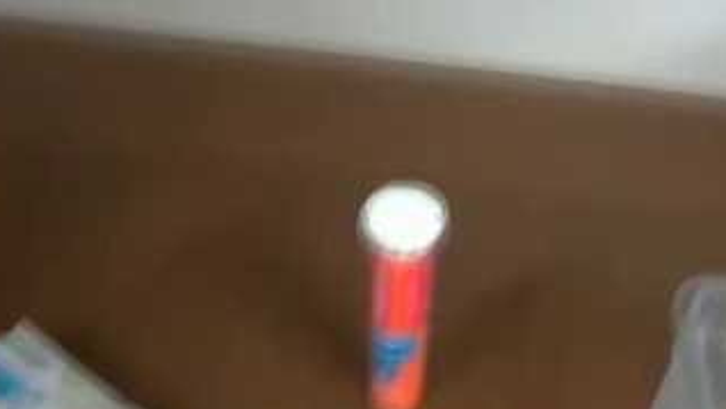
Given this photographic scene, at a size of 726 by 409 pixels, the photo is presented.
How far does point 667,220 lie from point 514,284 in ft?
0.432

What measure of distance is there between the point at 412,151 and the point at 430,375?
0.667 ft

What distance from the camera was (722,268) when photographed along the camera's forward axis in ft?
1.539

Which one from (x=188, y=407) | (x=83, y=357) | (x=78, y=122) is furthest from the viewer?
(x=78, y=122)

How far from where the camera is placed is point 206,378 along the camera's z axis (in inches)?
16.29

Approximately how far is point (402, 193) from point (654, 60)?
38.1 centimetres

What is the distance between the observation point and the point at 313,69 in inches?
25.39

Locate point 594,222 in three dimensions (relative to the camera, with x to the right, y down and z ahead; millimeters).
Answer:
(162, 13, 503)

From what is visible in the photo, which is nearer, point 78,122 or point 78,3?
point 78,122

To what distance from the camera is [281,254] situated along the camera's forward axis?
48.4 centimetres

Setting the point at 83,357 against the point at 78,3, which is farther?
the point at 78,3

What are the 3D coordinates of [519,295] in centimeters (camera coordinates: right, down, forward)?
(9.9, 5.7, 45.5)

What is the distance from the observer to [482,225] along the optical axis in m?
0.502

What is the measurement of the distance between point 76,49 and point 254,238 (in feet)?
0.934

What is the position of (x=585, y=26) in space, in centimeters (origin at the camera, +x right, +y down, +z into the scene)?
(18.2, -14.5, 60.0)

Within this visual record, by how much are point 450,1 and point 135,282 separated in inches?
13.04

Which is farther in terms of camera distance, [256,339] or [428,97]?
[428,97]

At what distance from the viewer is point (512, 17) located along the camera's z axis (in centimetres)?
60.9

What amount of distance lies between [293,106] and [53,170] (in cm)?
17.9

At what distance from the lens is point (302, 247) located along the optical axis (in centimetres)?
48.9

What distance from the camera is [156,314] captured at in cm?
45.0

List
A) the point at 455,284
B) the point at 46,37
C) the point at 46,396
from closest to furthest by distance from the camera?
the point at 46,396 → the point at 455,284 → the point at 46,37

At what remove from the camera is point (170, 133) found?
58.0 cm
